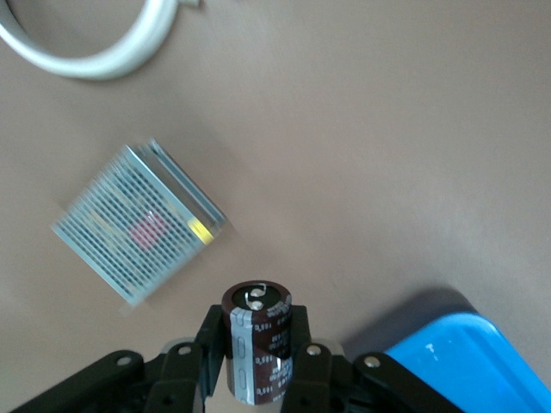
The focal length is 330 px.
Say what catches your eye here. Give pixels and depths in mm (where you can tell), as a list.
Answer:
- capacitor (256, 341): 136 mm
- mesh box (137, 224)

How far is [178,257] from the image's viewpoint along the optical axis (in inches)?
11.47

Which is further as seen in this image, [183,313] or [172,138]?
[183,313]

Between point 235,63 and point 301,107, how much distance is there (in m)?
0.068

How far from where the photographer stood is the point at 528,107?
10.69 inches

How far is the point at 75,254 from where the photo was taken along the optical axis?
1.135ft

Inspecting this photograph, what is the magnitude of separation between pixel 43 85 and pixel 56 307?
0.232 meters

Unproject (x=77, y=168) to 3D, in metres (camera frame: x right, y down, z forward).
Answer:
(-0.194, -0.041, 0.320)

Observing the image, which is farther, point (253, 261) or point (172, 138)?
point (253, 261)

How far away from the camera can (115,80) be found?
0.968 feet

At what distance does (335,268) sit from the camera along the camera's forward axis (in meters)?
0.323

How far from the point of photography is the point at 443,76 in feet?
0.888

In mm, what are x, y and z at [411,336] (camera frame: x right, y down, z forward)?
(122, 116, 302)

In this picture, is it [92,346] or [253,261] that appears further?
[92,346]

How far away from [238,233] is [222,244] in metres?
0.021

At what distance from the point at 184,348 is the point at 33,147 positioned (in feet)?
1.001

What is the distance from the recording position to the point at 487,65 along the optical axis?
0.873ft

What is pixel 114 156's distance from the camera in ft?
1.028
